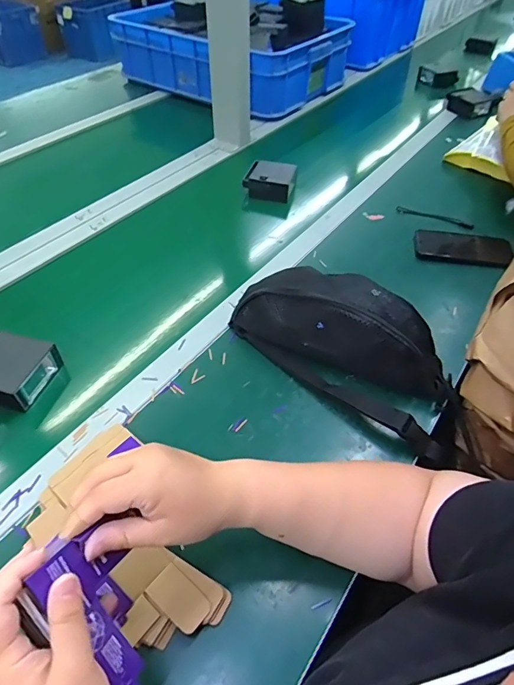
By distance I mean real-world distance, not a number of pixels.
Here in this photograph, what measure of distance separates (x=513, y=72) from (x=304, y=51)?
60.2cm

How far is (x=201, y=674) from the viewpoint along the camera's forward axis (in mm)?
367

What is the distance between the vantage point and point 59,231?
2.655ft

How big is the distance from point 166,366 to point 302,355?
7.04 inches

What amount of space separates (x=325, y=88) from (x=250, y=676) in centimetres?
129.4

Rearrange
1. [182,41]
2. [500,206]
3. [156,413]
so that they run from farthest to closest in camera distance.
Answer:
1. [182,41]
2. [500,206]
3. [156,413]

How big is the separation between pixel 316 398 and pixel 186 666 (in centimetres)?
30.2

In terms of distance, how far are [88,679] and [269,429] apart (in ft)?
0.979

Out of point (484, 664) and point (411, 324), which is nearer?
point (484, 664)

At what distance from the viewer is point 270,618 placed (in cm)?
39.7

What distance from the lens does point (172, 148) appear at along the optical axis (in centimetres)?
136.3

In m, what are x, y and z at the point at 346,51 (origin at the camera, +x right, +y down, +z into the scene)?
(0.250, -0.813, 1.237)

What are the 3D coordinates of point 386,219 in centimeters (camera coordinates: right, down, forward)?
(23.9, -22.7, 81.8)

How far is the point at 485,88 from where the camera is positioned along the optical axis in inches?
52.02

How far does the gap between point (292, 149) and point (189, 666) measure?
1.298 meters

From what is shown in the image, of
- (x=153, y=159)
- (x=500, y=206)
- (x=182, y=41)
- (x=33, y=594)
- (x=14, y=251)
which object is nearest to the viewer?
(x=33, y=594)

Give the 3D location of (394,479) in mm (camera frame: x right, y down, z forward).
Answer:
(124, 123, 399)

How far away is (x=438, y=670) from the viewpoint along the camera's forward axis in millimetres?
248

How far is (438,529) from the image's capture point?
0.347m

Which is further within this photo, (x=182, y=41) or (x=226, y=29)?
(x=182, y=41)

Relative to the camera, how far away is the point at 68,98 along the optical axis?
129.7 centimetres

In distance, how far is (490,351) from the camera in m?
0.474

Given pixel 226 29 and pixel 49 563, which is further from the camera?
pixel 226 29
